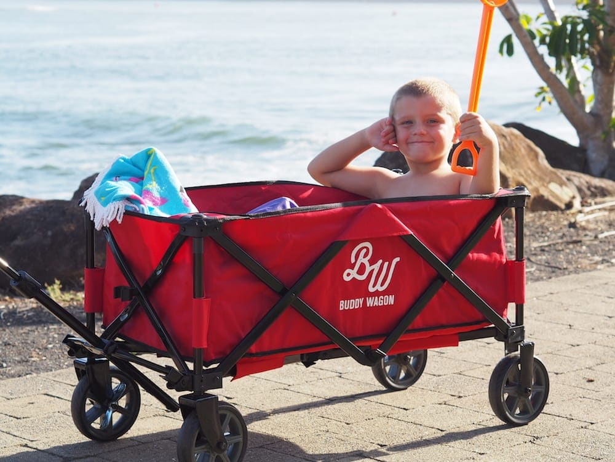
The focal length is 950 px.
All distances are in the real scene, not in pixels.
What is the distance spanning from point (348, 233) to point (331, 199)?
75 centimetres

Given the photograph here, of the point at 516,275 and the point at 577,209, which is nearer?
the point at 516,275

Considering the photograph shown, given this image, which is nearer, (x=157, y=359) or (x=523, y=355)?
(x=523, y=355)

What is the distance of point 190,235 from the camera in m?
2.59

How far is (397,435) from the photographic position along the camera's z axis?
324cm

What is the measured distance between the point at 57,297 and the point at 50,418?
6.82 feet

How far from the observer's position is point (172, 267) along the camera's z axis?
2781 mm

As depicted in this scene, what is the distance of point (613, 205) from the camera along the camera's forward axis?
7.91m

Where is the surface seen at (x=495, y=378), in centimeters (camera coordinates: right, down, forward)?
(65, 51, 326)

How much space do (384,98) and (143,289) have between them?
19.0 m

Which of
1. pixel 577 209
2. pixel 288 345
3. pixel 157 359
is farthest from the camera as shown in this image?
pixel 577 209

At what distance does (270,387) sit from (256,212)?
1.06 meters

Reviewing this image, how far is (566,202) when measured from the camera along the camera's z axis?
788 cm

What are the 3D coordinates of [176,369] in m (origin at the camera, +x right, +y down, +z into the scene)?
(-0.38, 0.40, 2.74)

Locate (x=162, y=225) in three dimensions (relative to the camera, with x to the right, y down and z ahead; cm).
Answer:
(-42, -2, 274)

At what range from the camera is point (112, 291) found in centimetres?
312

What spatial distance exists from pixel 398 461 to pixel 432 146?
3.52 feet

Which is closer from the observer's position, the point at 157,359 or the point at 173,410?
the point at 173,410

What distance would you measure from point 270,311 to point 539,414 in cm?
125

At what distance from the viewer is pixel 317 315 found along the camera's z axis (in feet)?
9.29

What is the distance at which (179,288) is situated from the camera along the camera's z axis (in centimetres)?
275

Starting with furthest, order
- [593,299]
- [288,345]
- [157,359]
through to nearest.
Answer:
[593,299], [157,359], [288,345]

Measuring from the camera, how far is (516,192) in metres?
3.22
